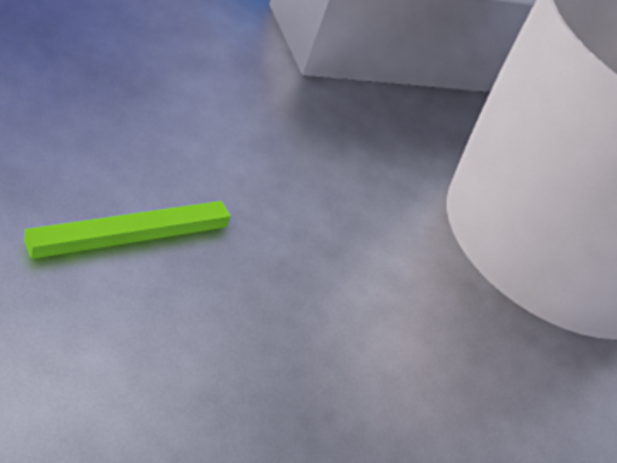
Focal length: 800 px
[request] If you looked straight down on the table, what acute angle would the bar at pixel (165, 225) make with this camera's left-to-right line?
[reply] 29 degrees.
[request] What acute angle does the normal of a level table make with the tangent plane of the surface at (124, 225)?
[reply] 88 degrees.
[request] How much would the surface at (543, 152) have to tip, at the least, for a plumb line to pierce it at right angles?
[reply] 87 degrees.
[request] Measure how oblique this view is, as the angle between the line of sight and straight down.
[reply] 49 degrees.
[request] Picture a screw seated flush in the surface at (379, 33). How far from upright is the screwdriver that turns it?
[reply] 90 degrees.
